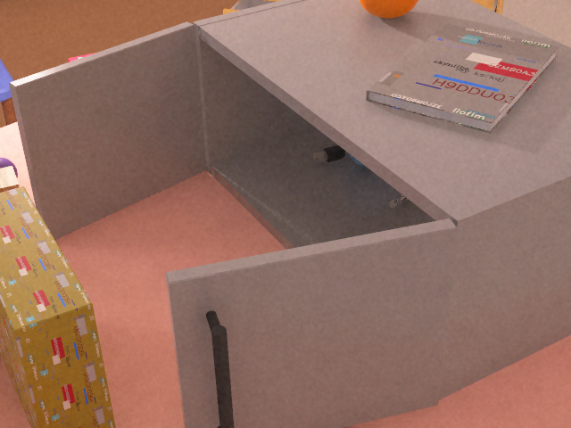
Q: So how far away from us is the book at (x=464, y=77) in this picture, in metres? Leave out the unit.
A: 0.883
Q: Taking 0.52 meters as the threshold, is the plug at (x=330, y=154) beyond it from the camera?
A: yes
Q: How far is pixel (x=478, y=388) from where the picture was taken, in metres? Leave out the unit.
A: 0.829
